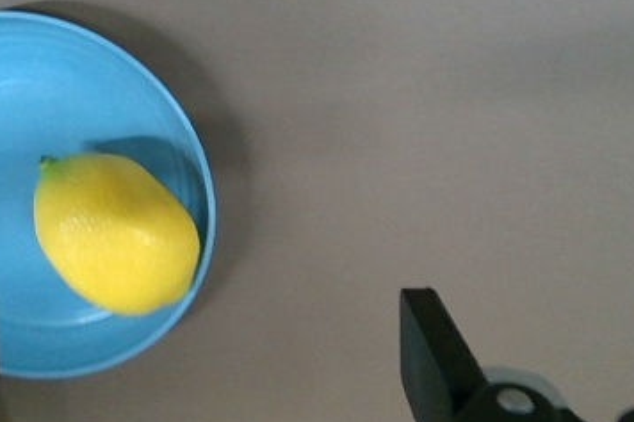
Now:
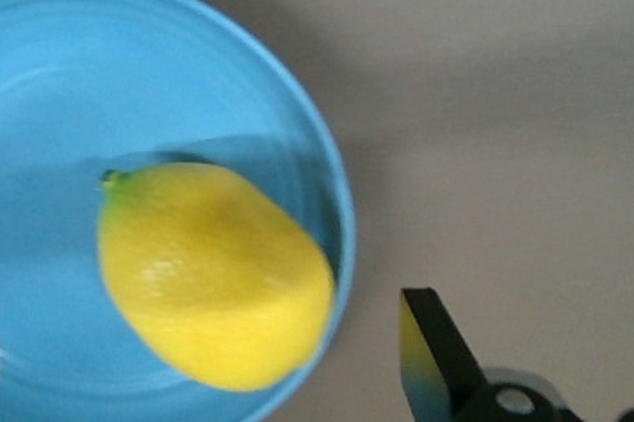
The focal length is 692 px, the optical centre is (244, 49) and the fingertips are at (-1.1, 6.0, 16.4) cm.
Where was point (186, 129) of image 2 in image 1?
[104, 130]
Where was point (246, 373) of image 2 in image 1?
[133, 300]
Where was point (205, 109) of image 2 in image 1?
[119, 117]
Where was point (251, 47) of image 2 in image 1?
[145, 75]
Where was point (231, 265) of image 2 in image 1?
[120, 224]
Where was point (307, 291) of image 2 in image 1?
[175, 243]
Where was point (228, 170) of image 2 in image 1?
[128, 159]
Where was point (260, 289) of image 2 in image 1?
[141, 241]
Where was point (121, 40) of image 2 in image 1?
[62, 65]
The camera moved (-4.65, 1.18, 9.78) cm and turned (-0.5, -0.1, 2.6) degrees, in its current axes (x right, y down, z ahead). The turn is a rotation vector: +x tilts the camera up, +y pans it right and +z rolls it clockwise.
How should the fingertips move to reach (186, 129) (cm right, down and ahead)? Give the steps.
Same point in image 1: (104, 130)
Lens distortion: small
Corrected for the turn = (104, 130) rotated by (0.5, 0.1, -2.6) degrees = (109, 130)
Parallax in x = 109 - 186 = -77 px
Pixels from centre = 109 - 244 = -135 px
Depth = (focal length · move right - pixels from centre · move ahead) / parallax = (692 · (-4.65) - (-135) · 9.78) / (-77) = (-3217.8 - (-1320.3)) / (-77) = -1897.5 / (-77) = 24.6 cm
Right of the camera = (x - centre x) · depth / focal length = (186 - 244) · 24.6 / 692 = -2.1 cm
Down from the camera = (y - centre y) · depth / focal length = (129 - 49) · 24.6 / 692 = 2.8 cm
From the fingertips = (right, down, depth) - fingertips = (-2.1, 2.8, 24.6) - (-1.1, 6.0, 16.4) = (-1.0, -3.2, 8.2) cm
Is that point where the fingertips would close? no
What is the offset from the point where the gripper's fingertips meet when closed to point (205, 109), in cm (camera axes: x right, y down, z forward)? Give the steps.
Same point in image 1: (119, 117)
Lens distortion: small
Corrected for the turn = (119, 117) rotated by (0.5, 0.1, -2.6) degrees = (123, 116)
Parallax in x = 123 - 205 = -82 px
Pixels from centre = 123 - 244 = -121 px
Depth = (focal length · move right - pixels from centre · move ahead) / parallax = (692 · (-4.65) - (-121) · 9.78) / (-82) = (-3217.8 - (-1183.38)) / (-82) = -2034.42 / (-82) = 24.8 cm
Right of the camera = (x - centre x) · depth / focal length = (205 - 244) · 24.8 / 692 = -1.4 cm
Down from the camera = (y - centre y) · depth / focal length = (109 - 49) · 24.8 / 692 = 2.2 cm
From the fingertips = (right, down, depth) - fingertips = (-1.4, 2.2, 24.8) - (-1.1, 6.0, 16.4) = (-0.3, -3.8, 8.4) cm
Is that point where the fingertips would close? no
